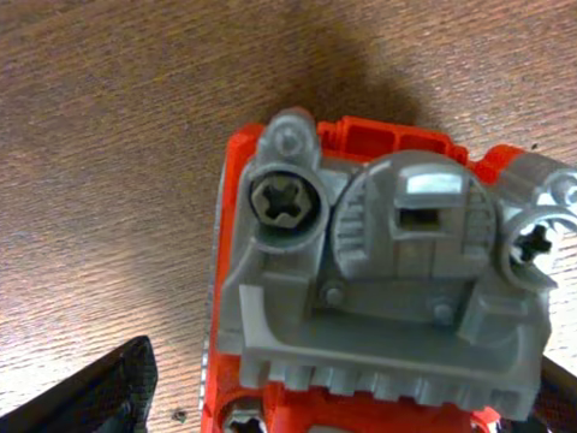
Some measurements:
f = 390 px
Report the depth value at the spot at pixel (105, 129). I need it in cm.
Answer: It's 11.2 centimeters away.
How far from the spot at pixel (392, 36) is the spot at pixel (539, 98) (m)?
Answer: Somewhere around 0.045 meters.
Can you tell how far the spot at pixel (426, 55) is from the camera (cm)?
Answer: 10.2 centimeters, roughly.
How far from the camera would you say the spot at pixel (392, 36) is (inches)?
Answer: Maybe 4.0 inches.
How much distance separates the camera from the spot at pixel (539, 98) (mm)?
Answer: That's 104 millimeters.
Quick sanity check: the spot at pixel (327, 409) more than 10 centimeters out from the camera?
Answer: No
